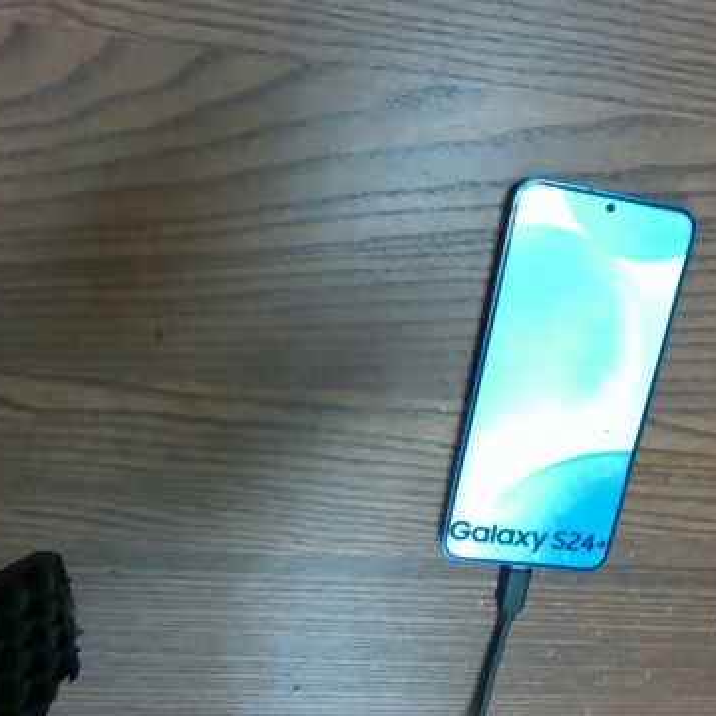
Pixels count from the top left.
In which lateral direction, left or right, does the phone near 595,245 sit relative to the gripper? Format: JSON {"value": "right"}
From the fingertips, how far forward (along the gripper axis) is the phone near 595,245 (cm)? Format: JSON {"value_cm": 17.0}
